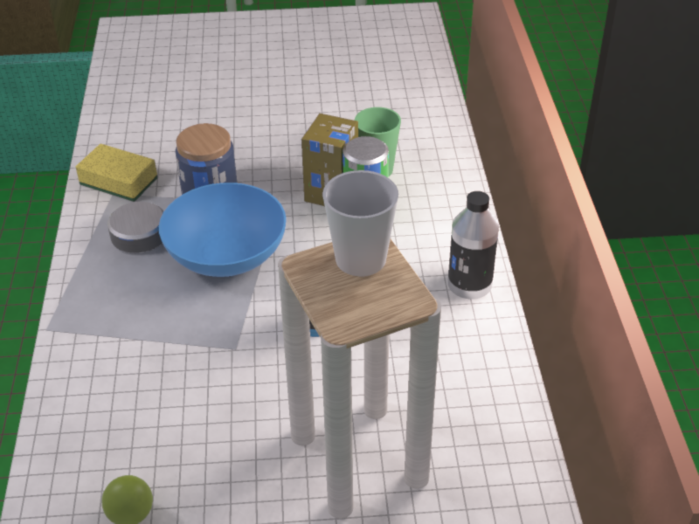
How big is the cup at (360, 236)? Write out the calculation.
True span ≈ 10.6 cm
Endpoints: (360, 170), (360, 275)
Apparent span = 275 - 170 = 105 px
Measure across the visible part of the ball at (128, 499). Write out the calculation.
True span ≈ 5.5 cm
Endpoints: (101, 499), (152, 499)
Apparent span = 152 - 101 = 51 px
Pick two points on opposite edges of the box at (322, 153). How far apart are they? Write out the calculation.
True span ≈ 13.6 cm
Endpoints: (304, 199), (338, 117)
Apparent span = sqrt((338 - 304)^2 + (199 - 117)^2) = 89 px
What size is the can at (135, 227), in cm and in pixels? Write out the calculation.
True span ≈ 7.2 cm
Endpoints: (108, 227), (158, 227)
Apparent span = 158 - 108 = 50 px
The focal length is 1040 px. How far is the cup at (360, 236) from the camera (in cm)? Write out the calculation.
Distance = focal length * true span / apparent span = 1040 * 10.6 / 105 = 105.0 cm
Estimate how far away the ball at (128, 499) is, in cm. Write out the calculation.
Distance = focal length * true span / apparent span = 1040 * 5.5 / 51 = 112.2 cm
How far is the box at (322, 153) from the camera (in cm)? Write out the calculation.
Distance = focal length * true span / apparent span = 1040 * 13.6 / 89 = 158.9 cm
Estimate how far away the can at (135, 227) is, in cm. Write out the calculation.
Distance = focal length * true span / apparent span = 1040 * 7.2 / 50 = 149.8 cm
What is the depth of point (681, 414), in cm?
219.0
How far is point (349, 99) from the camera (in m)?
1.816
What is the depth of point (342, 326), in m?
1.016
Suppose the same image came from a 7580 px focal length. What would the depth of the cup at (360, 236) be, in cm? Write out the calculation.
Distance = focal length * true span / apparent span = 7580 * 10.6 / 105 = 765.2 cm
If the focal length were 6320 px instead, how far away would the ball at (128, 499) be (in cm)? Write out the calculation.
Distance = focal length * true span / apparent span = 6320 * 5.5 / 51 = 681.6 cm
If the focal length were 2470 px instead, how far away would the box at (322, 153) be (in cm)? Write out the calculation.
Distance = focal length * true span / apparent span = 2470 * 13.6 / 89 = 377.4 cm
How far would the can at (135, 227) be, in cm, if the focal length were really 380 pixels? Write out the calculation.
Distance = focal length * true span / apparent span = 380 * 7.2 / 50 = 54.7 cm
